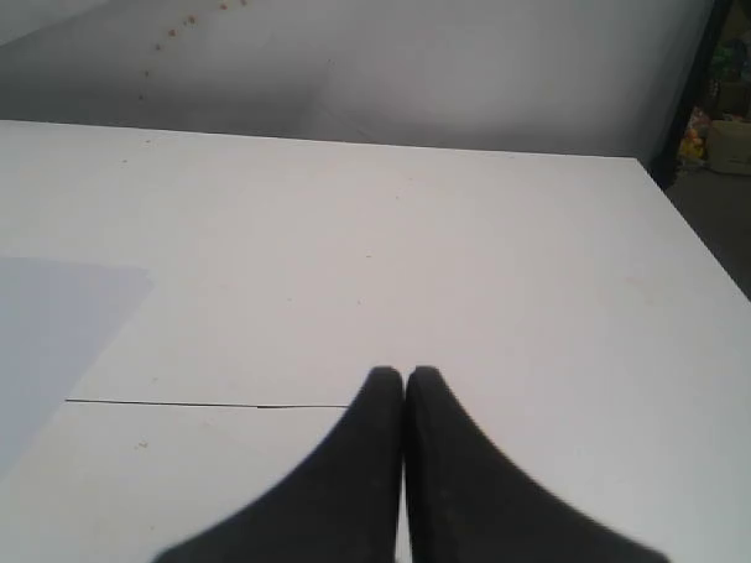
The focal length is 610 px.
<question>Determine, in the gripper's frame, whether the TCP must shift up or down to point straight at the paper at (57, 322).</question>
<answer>It's down in the gripper's frame.</answer>
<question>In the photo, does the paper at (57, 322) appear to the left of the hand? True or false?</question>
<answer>True</answer>
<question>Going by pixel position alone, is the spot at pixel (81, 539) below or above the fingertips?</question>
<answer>The spot at pixel (81, 539) appears below the fingertips in the photo.</answer>
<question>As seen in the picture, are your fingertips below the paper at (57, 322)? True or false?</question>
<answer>True.</answer>
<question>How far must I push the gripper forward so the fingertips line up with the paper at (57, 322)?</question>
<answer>25.9 cm or so.</answer>
